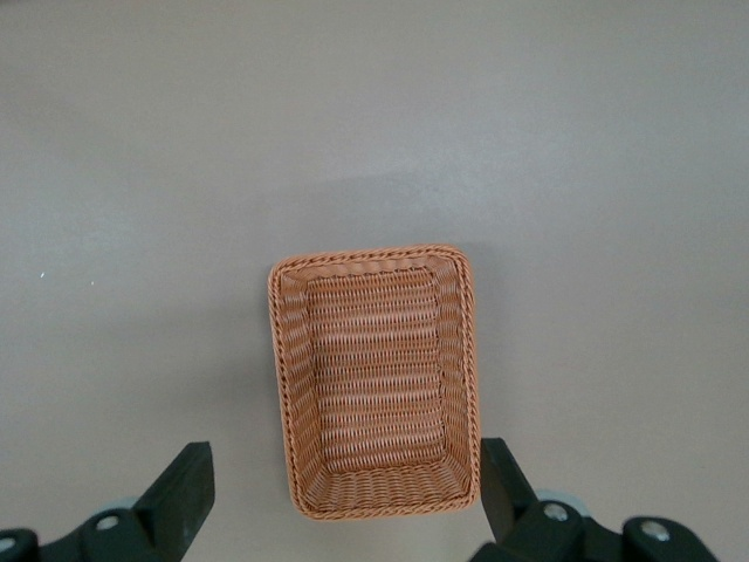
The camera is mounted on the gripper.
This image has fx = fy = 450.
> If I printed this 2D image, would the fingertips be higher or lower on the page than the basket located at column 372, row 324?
Lower.
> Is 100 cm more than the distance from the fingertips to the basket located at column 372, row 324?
Yes.
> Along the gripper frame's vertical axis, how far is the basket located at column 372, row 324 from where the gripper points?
4.7 cm down.
